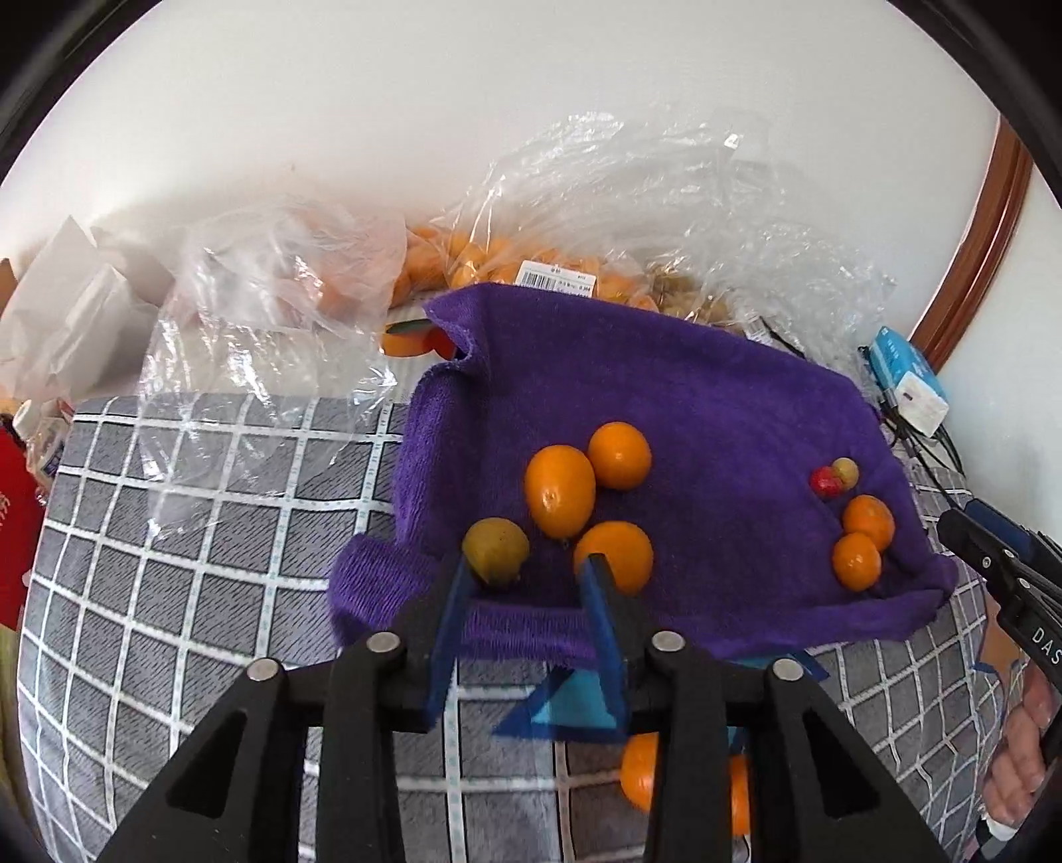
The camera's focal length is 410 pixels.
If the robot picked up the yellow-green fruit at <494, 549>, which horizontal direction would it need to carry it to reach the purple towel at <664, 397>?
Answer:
right
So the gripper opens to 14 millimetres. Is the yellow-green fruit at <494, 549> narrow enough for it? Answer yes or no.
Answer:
no
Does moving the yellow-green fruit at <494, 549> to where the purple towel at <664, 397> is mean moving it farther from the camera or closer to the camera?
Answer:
farther
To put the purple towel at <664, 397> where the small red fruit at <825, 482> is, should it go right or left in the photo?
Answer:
right
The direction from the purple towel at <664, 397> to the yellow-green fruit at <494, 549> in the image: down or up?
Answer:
down
